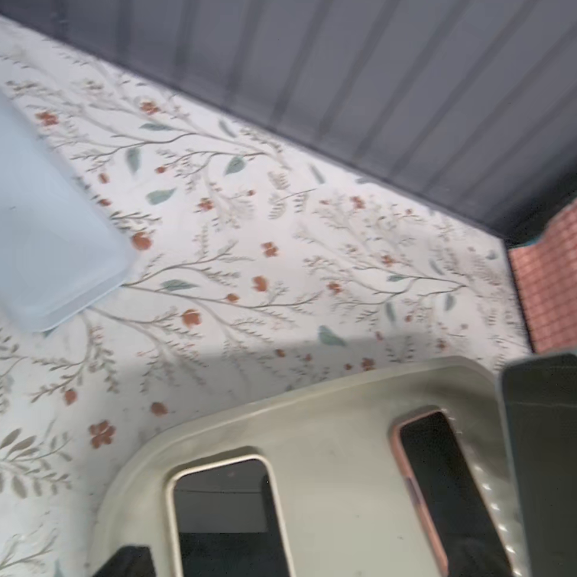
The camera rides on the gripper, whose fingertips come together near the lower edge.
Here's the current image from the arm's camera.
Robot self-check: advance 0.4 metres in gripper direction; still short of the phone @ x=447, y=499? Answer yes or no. No.
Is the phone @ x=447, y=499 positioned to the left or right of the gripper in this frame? Right.
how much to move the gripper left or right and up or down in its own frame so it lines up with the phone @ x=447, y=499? 0.135 metres to the right and 0.190 metres down.
